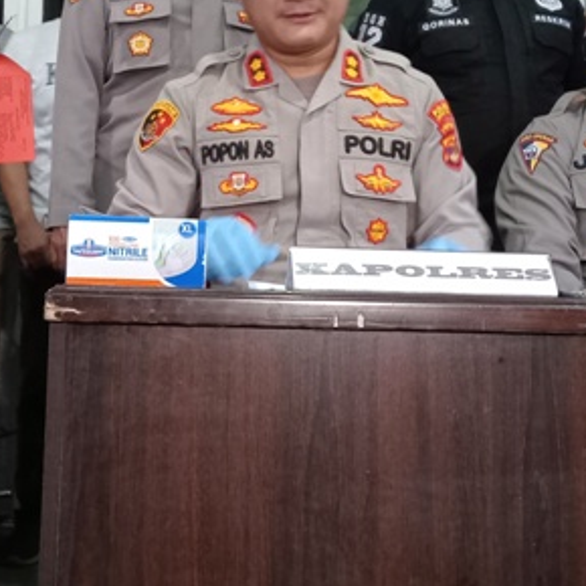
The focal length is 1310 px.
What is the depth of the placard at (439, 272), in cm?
150.0
